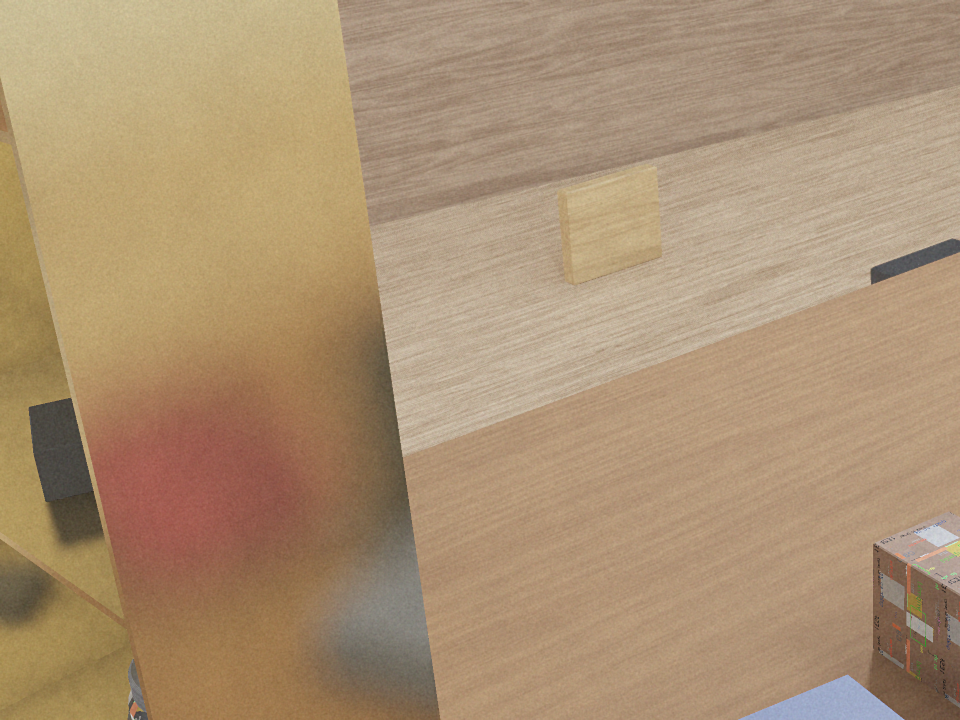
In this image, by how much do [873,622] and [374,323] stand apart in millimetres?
438

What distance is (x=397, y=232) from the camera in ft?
13.83

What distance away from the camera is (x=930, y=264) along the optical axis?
1597 mm

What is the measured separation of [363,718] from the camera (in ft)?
2.65

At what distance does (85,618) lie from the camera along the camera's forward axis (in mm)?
1066

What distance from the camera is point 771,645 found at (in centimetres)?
102.1

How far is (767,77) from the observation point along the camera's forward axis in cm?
464.9

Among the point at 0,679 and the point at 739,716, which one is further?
the point at 0,679

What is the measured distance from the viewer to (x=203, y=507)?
0.70 m

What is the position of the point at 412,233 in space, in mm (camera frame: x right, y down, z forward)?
(-185, -346, 4194)

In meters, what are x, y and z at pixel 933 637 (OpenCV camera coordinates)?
(0.279, 0.171, 0.944)

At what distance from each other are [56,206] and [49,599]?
0.50 metres

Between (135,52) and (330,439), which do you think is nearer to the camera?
(135,52)

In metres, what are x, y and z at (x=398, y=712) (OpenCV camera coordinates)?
(-0.044, 0.189, 0.823)

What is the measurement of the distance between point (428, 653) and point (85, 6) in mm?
396

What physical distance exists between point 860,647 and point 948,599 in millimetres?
104

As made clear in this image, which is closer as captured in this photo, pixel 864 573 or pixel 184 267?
pixel 184 267

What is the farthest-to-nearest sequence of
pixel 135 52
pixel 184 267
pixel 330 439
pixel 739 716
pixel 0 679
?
pixel 0 679, pixel 739 716, pixel 330 439, pixel 184 267, pixel 135 52

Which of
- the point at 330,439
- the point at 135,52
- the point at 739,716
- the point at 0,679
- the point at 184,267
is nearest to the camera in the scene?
the point at 135,52

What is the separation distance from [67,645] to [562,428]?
47.6cm

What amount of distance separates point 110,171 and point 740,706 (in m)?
0.55

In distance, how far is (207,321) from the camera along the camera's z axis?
68.1 cm

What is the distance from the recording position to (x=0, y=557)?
3.315 feet
